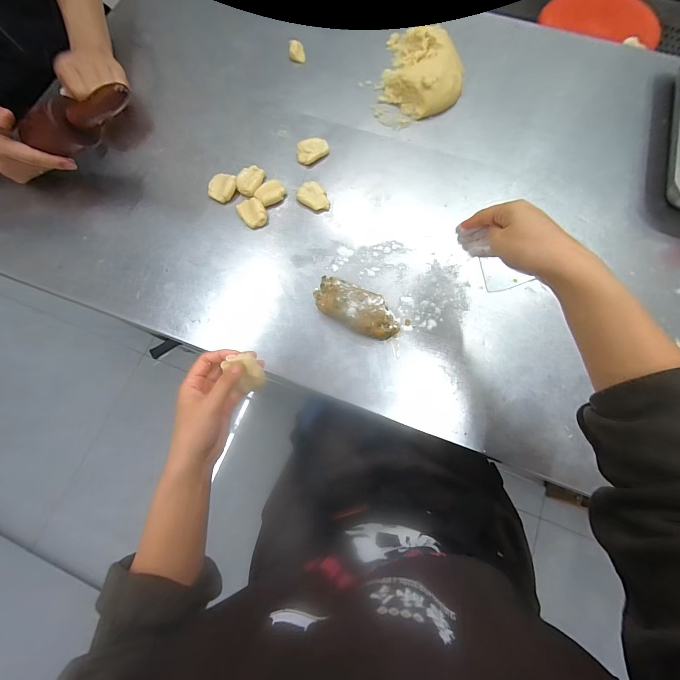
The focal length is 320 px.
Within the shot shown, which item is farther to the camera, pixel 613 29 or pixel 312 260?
pixel 613 29

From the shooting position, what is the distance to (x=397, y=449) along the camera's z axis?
0.475 meters

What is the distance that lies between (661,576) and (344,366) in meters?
0.323

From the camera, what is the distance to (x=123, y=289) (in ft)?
1.518

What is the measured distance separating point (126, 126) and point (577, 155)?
76.8 cm

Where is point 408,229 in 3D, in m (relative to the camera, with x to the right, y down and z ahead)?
(0.107, -0.172, 0.490)

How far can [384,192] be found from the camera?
1.648ft

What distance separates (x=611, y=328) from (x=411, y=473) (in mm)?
314

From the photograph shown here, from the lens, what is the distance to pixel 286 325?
44.8 centimetres

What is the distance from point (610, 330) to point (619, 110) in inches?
21.32

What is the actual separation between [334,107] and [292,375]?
47.7 centimetres

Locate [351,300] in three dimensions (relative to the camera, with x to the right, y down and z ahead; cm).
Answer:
(1.5, -5.3, 42.1)

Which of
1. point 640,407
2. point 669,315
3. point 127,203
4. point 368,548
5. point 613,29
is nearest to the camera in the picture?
point 640,407

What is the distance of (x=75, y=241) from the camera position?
1.611 feet

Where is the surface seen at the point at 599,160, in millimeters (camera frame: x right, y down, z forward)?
(417, -289, 506)

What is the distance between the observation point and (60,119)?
0.416 meters

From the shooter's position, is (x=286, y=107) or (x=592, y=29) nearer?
(x=286, y=107)

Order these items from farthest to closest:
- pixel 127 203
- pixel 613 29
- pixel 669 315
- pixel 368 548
1. pixel 613 29
2. pixel 127 203
3. pixel 669 315
4. pixel 368 548

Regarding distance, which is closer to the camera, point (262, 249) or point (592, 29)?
point (262, 249)

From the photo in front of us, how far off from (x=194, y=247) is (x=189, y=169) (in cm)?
14.3

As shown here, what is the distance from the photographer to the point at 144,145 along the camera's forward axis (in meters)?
0.545

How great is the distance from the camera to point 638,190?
48.8 centimetres

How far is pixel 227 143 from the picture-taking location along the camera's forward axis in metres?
0.535
